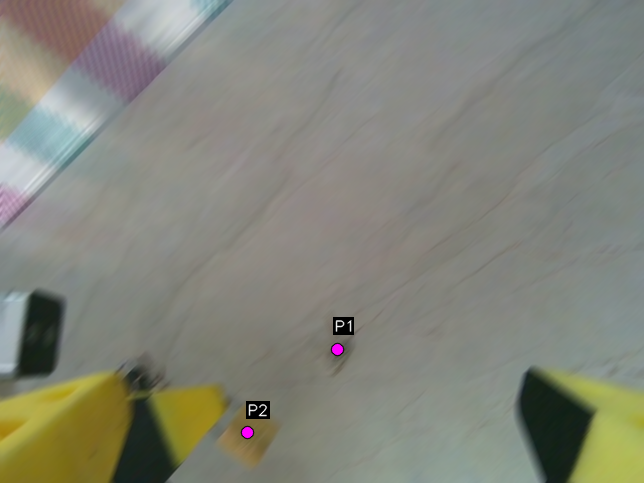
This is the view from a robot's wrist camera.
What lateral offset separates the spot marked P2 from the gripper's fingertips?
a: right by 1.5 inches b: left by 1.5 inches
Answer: b: left by 1.5 inches
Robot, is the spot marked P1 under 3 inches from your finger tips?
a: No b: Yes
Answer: a: No
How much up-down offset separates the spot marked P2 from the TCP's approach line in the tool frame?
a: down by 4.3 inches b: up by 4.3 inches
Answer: a: down by 4.3 inches
